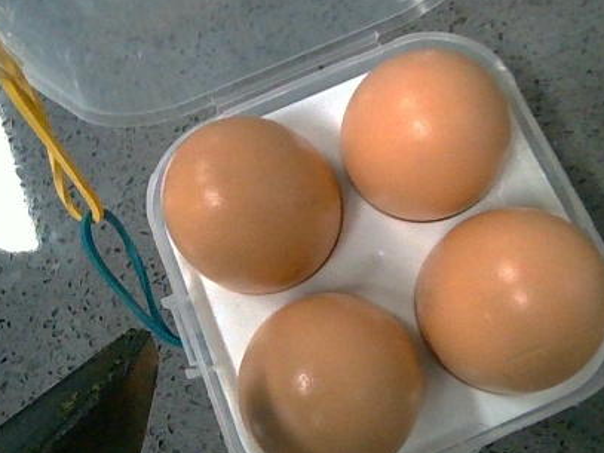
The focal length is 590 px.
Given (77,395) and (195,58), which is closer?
(77,395)

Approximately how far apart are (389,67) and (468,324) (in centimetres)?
6.0

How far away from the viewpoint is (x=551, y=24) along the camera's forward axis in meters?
0.193

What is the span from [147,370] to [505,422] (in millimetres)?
82

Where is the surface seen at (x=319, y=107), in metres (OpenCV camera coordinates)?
(0.005, -0.031, 0.154)

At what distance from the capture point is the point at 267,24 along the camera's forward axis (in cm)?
21.1

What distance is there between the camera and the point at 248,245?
129mm

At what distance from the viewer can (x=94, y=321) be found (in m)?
0.189

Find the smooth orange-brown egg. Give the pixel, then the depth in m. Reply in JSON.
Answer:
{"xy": [330, 385], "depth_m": 0.118}

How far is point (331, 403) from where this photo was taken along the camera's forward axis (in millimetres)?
117

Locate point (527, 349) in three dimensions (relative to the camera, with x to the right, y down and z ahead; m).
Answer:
(0.045, 0.025, 0.116)

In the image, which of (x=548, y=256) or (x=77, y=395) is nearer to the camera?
(x=77, y=395)

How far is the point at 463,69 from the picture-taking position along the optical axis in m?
0.130

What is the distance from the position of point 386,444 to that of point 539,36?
145 mm

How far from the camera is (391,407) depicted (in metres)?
0.119

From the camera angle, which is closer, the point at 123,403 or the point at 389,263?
the point at 123,403

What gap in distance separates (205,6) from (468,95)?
126 mm

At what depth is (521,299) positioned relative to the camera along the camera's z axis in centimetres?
11.6
